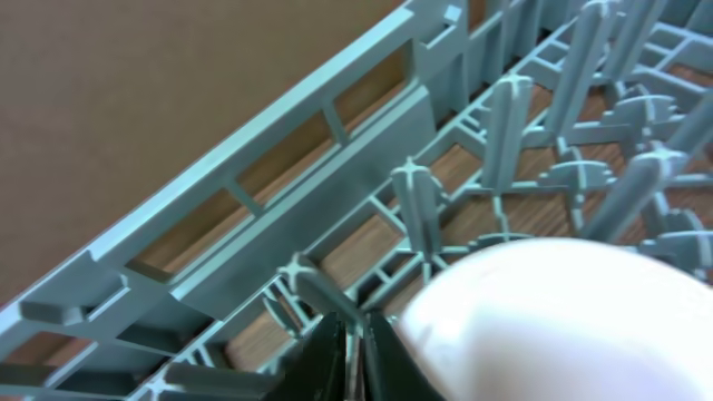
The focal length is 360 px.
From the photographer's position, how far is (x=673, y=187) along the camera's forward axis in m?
0.174

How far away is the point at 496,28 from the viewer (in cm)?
18.6

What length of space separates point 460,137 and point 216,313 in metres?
0.164

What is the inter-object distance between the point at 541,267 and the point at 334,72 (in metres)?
0.101

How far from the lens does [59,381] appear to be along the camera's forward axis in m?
0.156

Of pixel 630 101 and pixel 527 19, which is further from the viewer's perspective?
pixel 527 19

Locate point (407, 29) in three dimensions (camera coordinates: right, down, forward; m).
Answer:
(0.023, -0.071, 0.151)

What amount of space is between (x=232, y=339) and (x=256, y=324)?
15 mm

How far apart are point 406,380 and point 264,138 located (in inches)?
4.15

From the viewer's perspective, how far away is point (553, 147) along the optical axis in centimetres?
19.8

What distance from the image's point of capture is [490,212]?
0.193 metres

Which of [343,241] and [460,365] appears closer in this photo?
[460,365]

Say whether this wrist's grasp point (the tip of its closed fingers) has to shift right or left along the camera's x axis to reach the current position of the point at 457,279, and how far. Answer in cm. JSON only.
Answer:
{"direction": "right", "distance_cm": 2.9}

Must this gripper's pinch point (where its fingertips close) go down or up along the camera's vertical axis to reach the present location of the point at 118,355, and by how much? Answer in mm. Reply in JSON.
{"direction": "down", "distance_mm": 41}

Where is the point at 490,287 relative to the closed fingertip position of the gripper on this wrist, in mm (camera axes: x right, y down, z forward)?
(37, -11, 2)

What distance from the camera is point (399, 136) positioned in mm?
187

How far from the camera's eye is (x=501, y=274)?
0.097 metres

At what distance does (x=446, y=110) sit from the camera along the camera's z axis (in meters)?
0.218

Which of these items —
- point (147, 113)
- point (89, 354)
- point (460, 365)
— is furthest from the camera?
point (147, 113)

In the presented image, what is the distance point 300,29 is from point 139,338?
0.185 m

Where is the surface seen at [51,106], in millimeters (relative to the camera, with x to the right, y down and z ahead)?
(-134, -41, 159)

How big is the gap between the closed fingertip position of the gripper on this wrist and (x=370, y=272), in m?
0.091

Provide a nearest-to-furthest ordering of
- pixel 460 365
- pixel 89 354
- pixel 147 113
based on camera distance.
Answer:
pixel 460 365, pixel 89 354, pixel 147 113

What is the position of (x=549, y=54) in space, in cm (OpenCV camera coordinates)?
(11.5, -8.5, 21.0)

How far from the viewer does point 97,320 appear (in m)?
0.149

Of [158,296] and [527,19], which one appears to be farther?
[527,19]

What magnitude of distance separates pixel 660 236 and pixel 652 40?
0.129 meters
